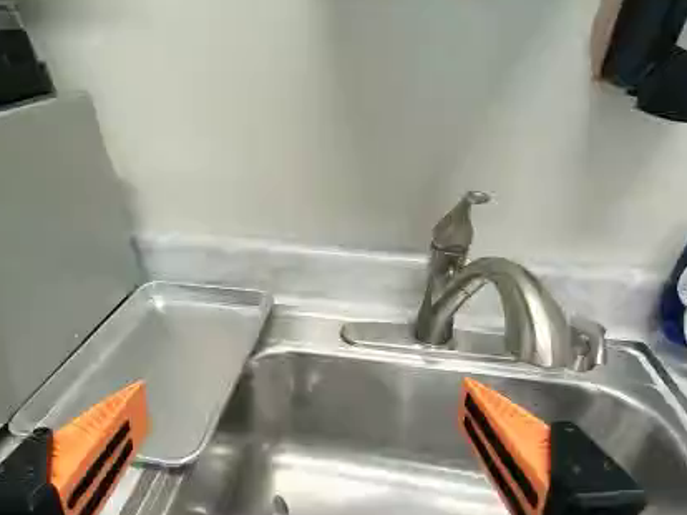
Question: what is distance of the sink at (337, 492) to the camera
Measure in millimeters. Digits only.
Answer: 579

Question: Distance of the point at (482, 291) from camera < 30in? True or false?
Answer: true

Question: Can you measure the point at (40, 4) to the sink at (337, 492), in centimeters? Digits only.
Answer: 81.2

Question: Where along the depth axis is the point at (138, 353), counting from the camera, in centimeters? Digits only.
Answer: 53.4

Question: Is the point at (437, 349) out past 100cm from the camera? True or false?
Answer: false

